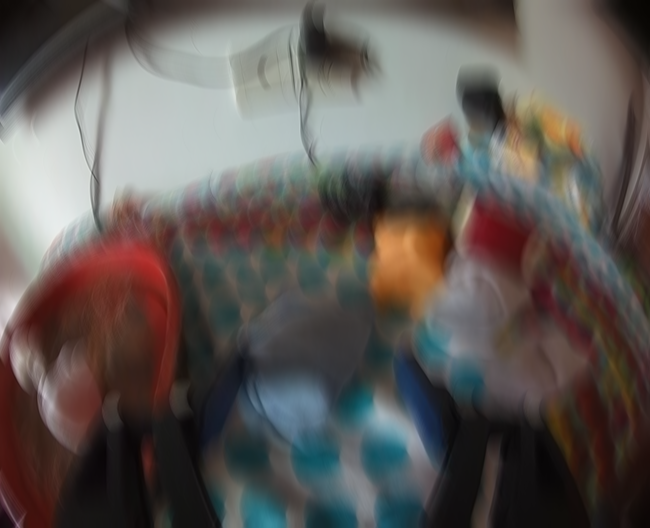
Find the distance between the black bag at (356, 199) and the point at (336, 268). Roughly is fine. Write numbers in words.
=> Six centimetres.
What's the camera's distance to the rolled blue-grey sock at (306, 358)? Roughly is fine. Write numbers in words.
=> Eleven centimetres.
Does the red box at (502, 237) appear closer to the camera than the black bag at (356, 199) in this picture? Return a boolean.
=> True
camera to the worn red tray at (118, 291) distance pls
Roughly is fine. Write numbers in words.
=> Twenty centimetres.
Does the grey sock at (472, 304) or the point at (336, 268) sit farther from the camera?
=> The point at (336, 268).
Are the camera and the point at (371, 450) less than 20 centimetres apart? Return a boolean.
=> True
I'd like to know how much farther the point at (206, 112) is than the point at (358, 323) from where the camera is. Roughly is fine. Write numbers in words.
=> Fifteen centimetres.
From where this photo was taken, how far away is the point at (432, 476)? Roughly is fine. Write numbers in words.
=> Nine centimetres.
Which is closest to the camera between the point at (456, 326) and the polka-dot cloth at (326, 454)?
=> The polka-dot cloth at (326, 454).
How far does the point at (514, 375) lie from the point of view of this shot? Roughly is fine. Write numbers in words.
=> Ten centimetres.
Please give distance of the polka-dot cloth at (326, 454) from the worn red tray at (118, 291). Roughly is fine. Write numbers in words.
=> Twenty-five centimetres.
